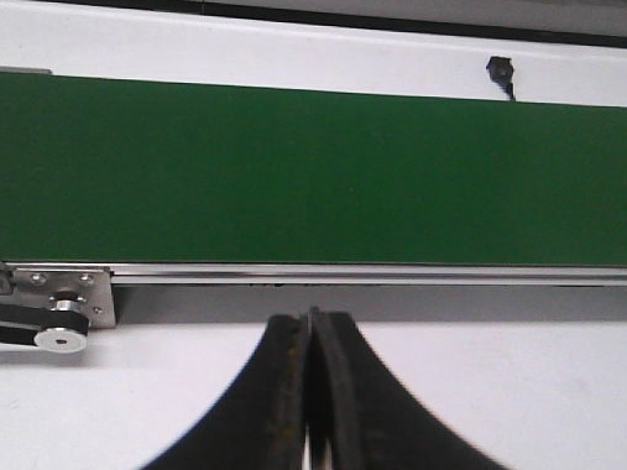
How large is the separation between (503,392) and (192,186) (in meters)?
0.239

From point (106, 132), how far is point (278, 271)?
0.145 m

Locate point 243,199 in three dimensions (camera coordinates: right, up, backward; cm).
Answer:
(-4.3, 2.2, -37.1)

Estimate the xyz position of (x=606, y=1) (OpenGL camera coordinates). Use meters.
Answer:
(0.291, 0.231, -0.603)

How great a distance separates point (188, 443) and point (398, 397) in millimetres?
30

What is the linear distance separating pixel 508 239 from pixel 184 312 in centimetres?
21.3

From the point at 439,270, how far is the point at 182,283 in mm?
153

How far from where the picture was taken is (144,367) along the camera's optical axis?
0.371m

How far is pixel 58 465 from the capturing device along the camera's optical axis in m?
0.332

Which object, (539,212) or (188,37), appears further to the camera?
(188,37)

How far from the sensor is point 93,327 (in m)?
0.378

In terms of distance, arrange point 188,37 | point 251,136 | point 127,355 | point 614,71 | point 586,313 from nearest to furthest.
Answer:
point 127,355 → point 251,136 → point 586,313 → point 188,37 → point 614,71

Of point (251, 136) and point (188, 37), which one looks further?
point (188, 37)

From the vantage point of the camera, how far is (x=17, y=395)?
34.9cm

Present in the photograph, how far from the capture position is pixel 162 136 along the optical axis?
39.0 cm

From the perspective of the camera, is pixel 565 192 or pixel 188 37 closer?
pixel 565 192

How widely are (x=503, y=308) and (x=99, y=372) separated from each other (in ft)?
0.902

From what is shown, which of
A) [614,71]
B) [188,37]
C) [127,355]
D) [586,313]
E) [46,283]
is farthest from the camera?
[614,71]

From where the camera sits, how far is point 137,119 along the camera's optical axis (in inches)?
15.61

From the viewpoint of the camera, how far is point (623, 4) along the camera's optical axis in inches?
23.92

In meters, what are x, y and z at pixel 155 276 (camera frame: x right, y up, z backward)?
(-0.090, -0.024, -0.345)

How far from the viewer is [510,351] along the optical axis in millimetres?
417

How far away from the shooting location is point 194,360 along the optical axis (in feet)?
1.242
